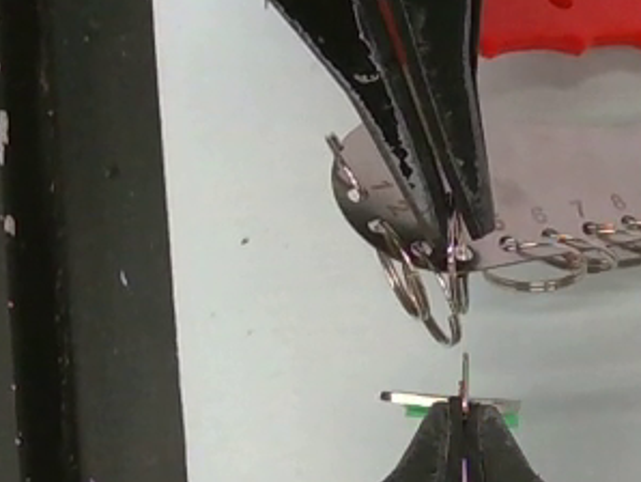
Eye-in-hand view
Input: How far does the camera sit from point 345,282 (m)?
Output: Around 0.233 metres.
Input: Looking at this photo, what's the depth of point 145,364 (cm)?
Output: Around 24.6 centimetres.
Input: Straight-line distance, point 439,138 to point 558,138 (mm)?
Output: Around 60 millimetres.
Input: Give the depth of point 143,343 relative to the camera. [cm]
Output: Around 24.7 centimetres.
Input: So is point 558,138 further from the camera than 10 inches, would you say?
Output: No.
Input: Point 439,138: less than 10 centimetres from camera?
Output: No.
